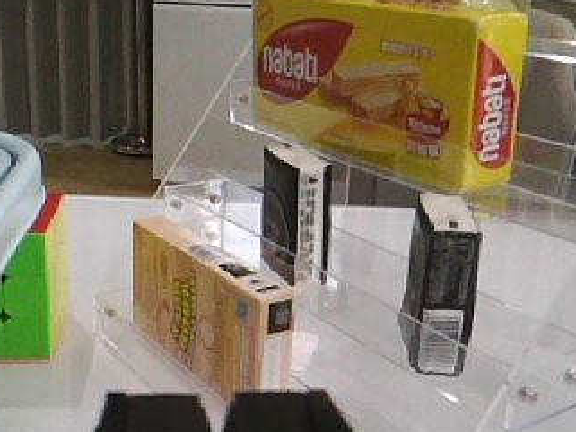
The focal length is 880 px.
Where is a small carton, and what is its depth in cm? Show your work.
Pixel: (399, 86)
Edge pixels: (376, 166), (392, 0)
Apparent size = sqrt((392 - 376)^2 + (166 - 0)^2) = 167 px
Physical size: about 9.3 cm
Depth = focal length * physical size / apparent size = 880 * 9.3 / 167 = 49.0 cm
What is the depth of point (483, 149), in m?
0.460
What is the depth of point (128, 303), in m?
0.629
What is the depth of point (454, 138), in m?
0.458
